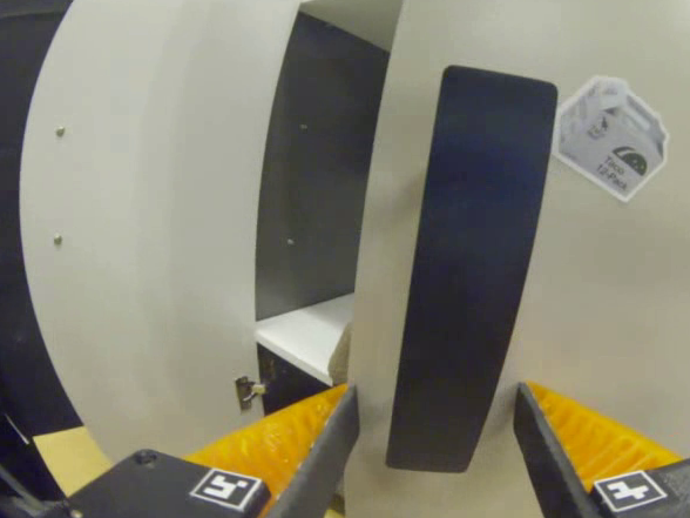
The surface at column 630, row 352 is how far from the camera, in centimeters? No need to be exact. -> I'd estimate 12 centimeters.
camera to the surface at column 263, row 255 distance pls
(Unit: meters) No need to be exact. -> Around 0.44 meters.
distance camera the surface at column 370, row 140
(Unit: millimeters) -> It's about 536 millimeters away.
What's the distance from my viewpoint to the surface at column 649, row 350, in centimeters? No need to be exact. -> Depth: 11 centimeters.
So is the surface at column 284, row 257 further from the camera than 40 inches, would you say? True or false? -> False
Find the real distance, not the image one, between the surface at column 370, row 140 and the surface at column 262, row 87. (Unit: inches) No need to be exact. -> It's about 9 inches.
